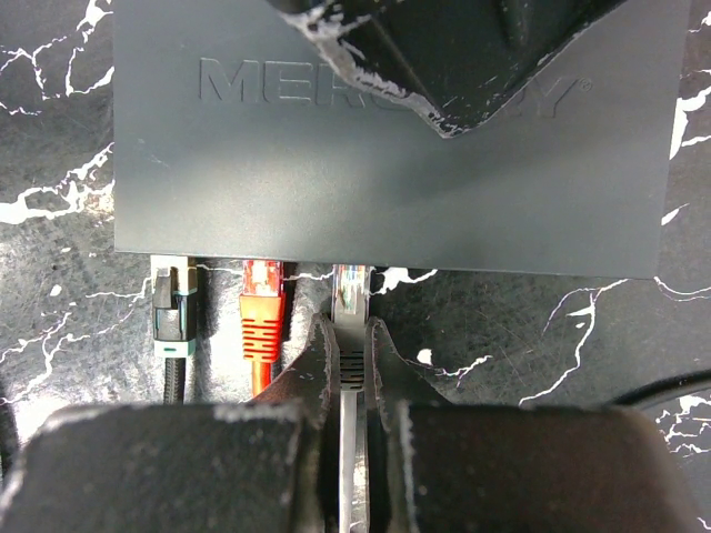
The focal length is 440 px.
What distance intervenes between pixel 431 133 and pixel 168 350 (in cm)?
10.9

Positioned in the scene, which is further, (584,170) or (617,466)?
(584,170)

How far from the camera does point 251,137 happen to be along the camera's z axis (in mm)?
122

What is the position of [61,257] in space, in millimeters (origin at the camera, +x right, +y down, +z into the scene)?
(-105, -5, 151)

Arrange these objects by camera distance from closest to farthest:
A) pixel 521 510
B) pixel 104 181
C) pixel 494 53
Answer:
pixel 521 510 → pixel 494 53 → pixel 104 181

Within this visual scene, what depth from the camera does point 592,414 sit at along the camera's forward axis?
3.4 cm

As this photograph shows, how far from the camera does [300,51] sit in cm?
11.9

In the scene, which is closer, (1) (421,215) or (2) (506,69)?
(2) (506,69)

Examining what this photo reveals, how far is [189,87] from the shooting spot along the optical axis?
4.73 inches

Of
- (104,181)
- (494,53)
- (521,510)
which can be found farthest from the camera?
(104,181)

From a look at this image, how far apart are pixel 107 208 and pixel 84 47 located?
5.3 centimetres

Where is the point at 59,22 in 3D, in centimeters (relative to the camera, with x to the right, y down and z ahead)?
(-10.0, -8.2, 14.3)

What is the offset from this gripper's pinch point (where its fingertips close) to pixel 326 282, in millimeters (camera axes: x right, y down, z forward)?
(-10, -15, 2)

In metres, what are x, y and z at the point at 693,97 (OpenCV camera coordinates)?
(0.112, -0.058, 0.144)

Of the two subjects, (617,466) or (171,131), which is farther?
(171,131)

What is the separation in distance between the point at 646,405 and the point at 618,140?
96 millimetres

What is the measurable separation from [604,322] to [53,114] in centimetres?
20.3

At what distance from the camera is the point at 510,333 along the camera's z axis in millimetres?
153

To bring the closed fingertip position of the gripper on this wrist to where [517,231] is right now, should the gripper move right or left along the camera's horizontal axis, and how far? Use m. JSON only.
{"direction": "right", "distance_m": 0.047}

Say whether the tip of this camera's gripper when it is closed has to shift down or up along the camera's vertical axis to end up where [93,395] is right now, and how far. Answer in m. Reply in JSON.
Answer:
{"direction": "down", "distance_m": 0.026}

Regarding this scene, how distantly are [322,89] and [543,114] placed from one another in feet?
0.20

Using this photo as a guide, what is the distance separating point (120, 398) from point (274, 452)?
139 mm

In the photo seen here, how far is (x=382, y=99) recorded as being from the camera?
0.12 m

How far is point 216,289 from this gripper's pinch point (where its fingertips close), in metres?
0.05

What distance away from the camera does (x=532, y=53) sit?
0.276 ft

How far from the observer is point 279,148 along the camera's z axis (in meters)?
0.12

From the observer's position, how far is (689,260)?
0.15 meters
